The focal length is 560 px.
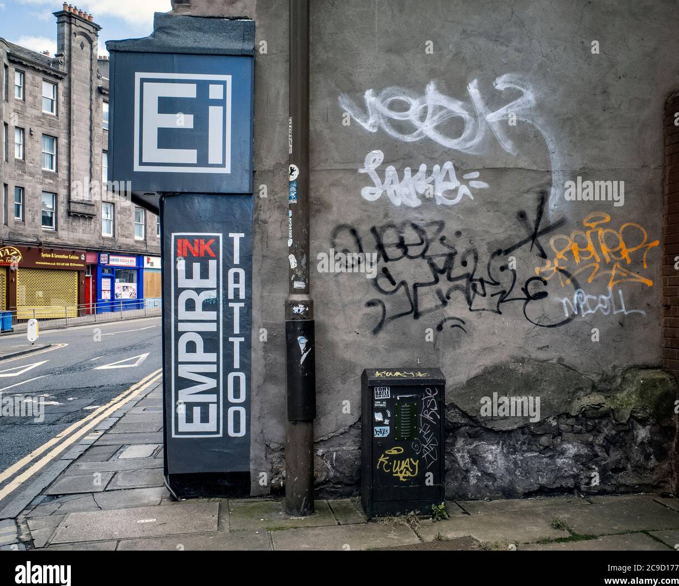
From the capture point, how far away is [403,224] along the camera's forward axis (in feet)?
17.9

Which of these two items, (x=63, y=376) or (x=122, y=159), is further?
(x=63, y=376)

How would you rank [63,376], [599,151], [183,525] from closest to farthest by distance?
1. [183,525]
2. [599,151]
3. [63,376]

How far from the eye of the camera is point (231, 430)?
212 inches

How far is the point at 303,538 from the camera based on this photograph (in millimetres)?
4466

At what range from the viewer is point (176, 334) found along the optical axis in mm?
5341

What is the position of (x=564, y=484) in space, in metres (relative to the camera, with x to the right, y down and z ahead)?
(2.20, 1.87, 5.45)

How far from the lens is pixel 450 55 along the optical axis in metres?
5.48

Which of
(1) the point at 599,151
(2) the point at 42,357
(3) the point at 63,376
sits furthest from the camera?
(2) the point at 42,357

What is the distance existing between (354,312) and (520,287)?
5.48 feet

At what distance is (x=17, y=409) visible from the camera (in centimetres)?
958

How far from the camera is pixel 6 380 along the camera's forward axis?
40.4 feet

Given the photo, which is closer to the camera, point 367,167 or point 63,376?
point 367,167

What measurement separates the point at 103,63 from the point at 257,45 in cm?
3483

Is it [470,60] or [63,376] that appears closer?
[470,60]

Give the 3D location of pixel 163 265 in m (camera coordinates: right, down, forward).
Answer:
(-1.66, -0.26, 5.30)

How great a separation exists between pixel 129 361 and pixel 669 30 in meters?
14.1

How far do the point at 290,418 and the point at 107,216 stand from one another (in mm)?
32241

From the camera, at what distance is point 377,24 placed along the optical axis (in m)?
5.44

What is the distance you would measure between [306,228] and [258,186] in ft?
2.47

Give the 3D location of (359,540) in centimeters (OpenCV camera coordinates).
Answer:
(16, 196, 445)

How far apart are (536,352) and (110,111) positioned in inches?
186

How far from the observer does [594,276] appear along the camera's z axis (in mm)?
5559
